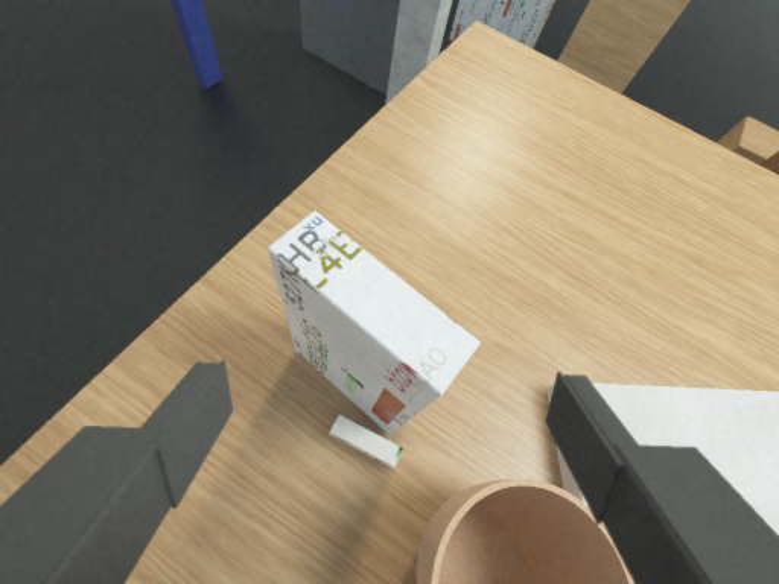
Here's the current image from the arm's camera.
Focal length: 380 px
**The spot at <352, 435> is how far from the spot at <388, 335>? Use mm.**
140 millimeters.

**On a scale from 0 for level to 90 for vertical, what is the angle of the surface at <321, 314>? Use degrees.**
90 degrees.

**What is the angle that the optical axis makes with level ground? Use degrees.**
63 degrees.

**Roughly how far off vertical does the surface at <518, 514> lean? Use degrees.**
17 degrees.

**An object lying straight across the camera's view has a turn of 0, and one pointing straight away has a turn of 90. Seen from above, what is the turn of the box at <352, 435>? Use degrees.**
26 degrees.

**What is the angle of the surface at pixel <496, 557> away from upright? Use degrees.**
90 degrees.

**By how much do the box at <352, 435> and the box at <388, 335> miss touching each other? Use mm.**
6 millimeters.

